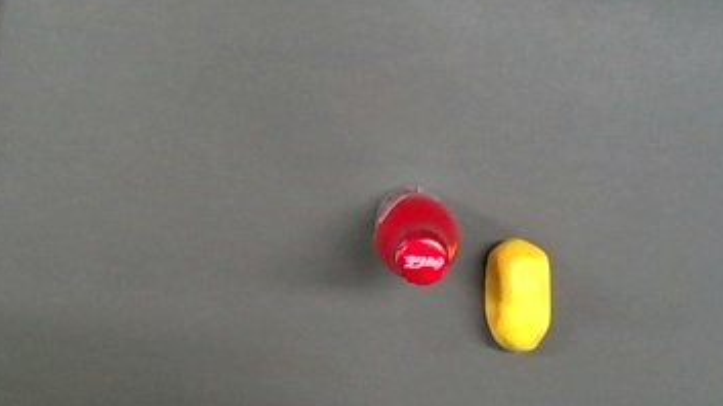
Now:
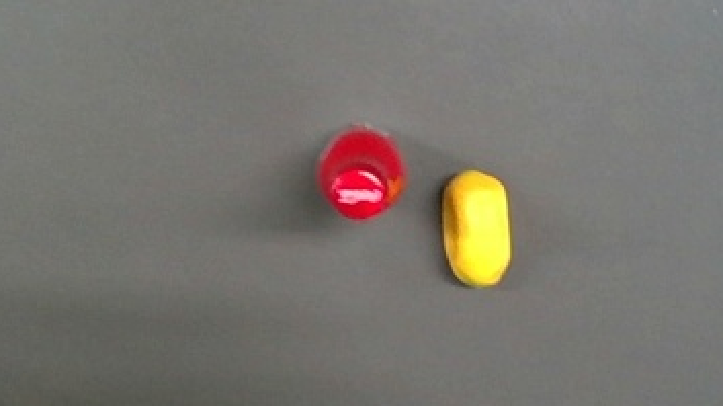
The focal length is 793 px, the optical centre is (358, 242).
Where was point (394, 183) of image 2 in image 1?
[452, 249]
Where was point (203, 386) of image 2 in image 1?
out of view
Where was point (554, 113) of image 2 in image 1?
[598, 188]
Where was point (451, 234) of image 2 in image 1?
[493, 299]
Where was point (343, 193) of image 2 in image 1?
[408, 259]
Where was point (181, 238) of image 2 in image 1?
[229, 287]
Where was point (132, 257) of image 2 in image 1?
[179, 302]
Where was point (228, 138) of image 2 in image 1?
[282, 193]
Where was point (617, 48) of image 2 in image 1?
[662, 129]
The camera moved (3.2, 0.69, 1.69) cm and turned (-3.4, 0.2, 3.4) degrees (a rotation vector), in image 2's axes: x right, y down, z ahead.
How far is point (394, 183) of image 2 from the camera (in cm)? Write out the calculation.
In image 1: (452, 249)
Lens distortion: small
Without the rotation = (452, 249) rotated by (3.4, -0.2, -3.4) degrees = (448, 196)
Disparity in x = 448 - 394 = 54 px
Pixels from centre = 448 - 358 = 90 px
Depth = (focal length * move right - pixels from centre * move ahead) / disparity = (793 * 3.2 - 90 * 1.69) / 54 = (2537.6 - 152.1) / 54 = 2385.5 / 54 = 44.2 cm
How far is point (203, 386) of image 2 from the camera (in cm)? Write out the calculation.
In image 1: out of view, so can't triangulate
Depth ~ 60.7 cm
